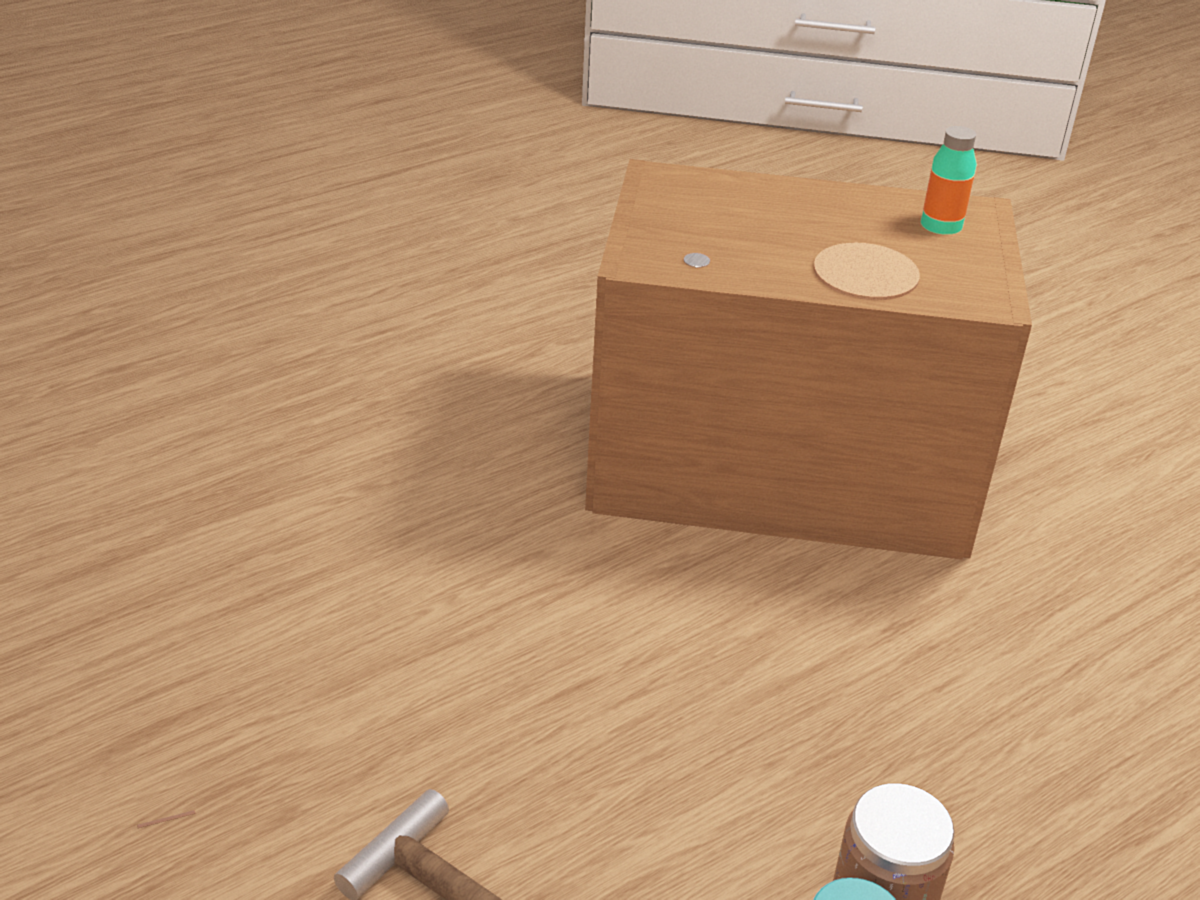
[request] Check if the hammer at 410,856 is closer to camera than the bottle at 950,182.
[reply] yes
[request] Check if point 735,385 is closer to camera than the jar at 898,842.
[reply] no
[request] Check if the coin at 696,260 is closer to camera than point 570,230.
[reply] yes
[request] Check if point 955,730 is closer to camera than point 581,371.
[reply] yes
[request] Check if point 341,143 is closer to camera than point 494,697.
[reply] no
